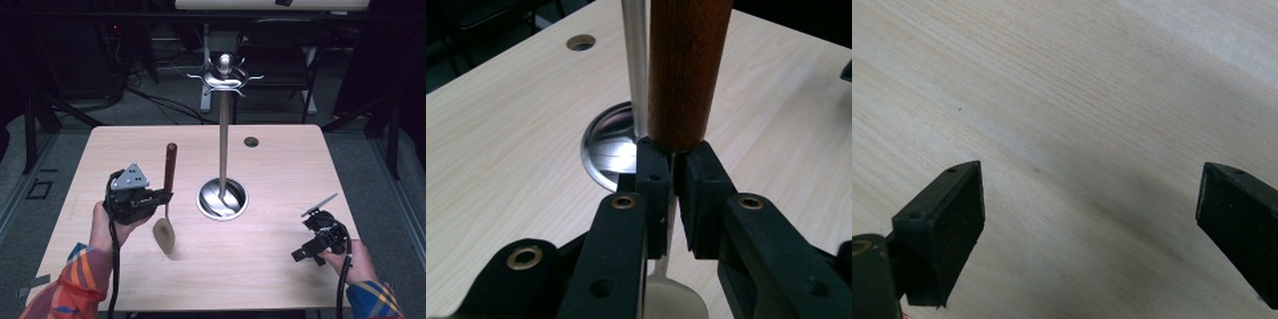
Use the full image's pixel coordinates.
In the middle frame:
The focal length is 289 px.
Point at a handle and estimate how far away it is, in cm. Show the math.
Location: (687, 65)
Edges: (650, 74), (717, 76)
Size in the image = √((717 − 650)² + (76 − 74)²) = 67 px
Real size ≈ 1.8 cm
Depth = focal length × real size / size in the image = 289 × 1.8 / 67 = 7.8 cm
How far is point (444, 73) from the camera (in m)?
1.45
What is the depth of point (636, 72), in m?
0.27
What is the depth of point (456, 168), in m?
0.34
